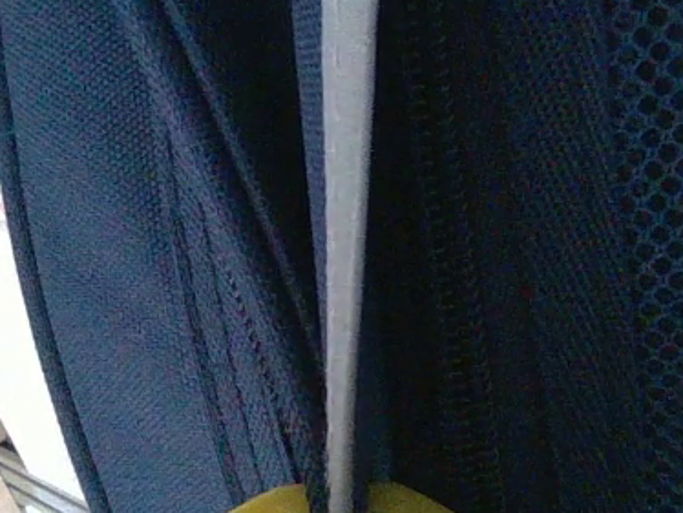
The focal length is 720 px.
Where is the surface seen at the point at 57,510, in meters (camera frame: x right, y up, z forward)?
(-0.271, -0.242, 0.673)

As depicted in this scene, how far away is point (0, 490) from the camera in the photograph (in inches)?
28.99

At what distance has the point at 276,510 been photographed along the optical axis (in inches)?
3.22

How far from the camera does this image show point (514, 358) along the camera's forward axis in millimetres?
103

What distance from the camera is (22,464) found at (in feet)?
2.249

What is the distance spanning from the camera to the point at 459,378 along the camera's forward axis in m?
0.103

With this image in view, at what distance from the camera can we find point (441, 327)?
103mm

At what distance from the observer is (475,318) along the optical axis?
0.103 m

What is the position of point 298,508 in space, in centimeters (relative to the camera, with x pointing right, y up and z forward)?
(-0.5, -2.9, 8.2)

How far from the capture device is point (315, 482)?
0.274 feet

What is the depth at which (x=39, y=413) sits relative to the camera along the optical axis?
1.894ft
